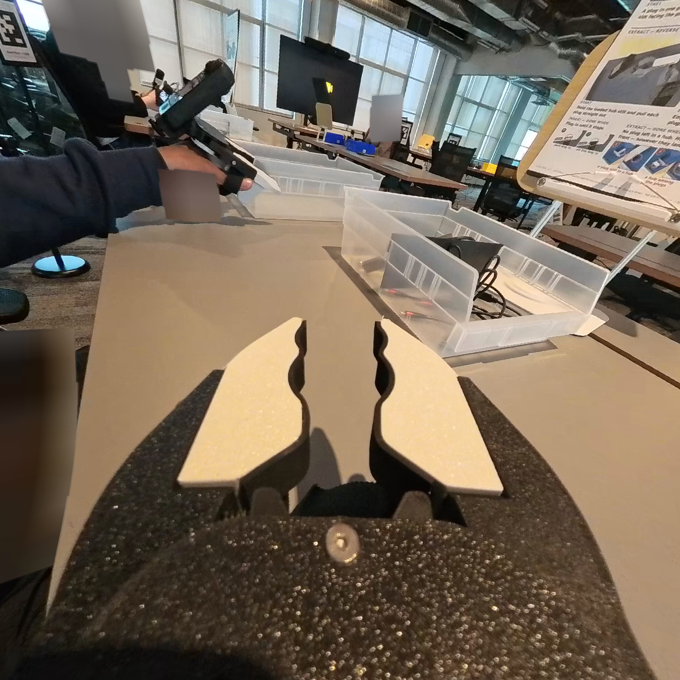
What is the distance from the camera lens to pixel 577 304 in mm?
353

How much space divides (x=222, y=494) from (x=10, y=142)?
5.614ft

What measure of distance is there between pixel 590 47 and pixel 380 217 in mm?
7946

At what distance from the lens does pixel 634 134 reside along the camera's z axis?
1.365 feet

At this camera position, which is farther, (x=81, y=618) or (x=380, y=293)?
(x=380, y=293)

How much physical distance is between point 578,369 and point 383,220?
29.1 centimetres

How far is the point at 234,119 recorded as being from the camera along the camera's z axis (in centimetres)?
172.9

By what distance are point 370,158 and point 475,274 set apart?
3.285m

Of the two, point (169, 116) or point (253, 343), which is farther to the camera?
point (169, 116)

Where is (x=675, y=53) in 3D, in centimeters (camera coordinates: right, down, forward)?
(45.2, -38.7, 38.9)

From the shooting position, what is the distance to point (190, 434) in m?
0.072

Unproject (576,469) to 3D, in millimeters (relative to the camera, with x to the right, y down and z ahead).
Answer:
(184, 100, 225)

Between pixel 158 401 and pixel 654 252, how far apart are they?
2363 millimetres

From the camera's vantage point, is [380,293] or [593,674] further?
[380,293]

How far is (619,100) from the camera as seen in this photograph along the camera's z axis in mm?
432

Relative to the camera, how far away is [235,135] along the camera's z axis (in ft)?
5.768

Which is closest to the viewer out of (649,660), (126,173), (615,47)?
(649,660)

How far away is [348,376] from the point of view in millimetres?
258

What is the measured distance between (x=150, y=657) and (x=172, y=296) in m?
0.318

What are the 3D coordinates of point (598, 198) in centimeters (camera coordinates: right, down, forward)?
(38.7, -21.3, 43.3)

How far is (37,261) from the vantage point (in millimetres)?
1558

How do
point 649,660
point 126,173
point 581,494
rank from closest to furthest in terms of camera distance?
point 649,660 < point 581,494 < point 126,173

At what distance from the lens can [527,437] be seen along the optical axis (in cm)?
24.1
